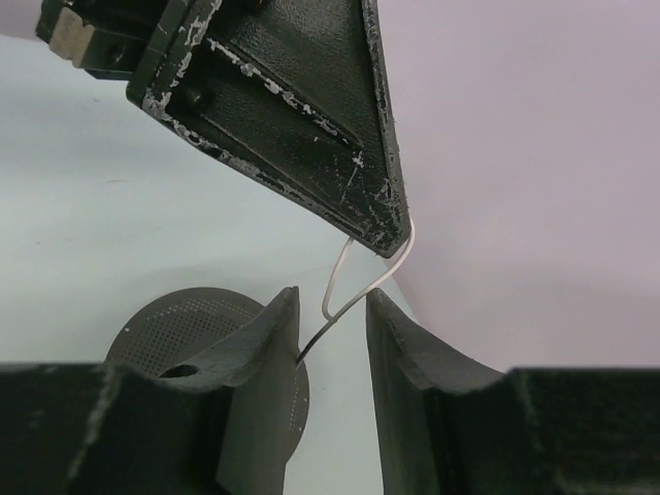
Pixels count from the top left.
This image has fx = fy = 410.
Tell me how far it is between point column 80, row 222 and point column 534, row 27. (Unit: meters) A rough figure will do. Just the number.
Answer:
0.60
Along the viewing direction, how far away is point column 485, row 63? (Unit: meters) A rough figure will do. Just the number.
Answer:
0.55
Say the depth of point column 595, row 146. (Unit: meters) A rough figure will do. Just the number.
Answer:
0.48
